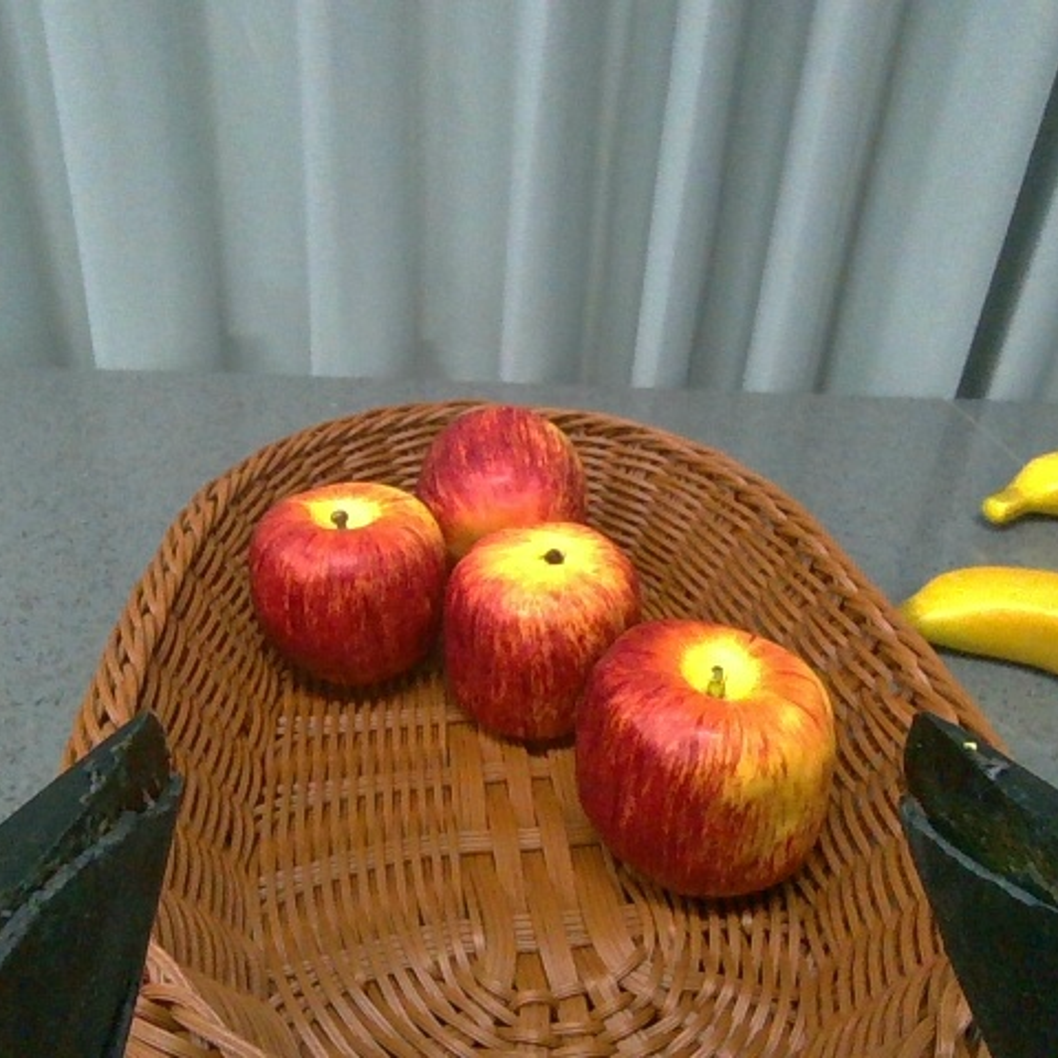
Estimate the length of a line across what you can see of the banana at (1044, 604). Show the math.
Real size ≈ 3.9 cm
Edge pixels: (1024, 662), (1056, 573)
Size in pixels = √((1056 − 1024)² + (662 − 573)²) = 95 px
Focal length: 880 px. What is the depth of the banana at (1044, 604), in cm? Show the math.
Distance = focal length × real size ÷ size in pixels = 880 × 3.9 ÷ 95 = 36.1 cm
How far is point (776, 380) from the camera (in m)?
0.650
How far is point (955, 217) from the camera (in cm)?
58.3
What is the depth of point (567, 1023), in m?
0.214
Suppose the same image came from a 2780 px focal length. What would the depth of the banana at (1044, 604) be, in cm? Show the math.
Distance = focal length × real size ÷ size in pixels = 2780 × 3.9 ÷ 95 = 114.1 cm
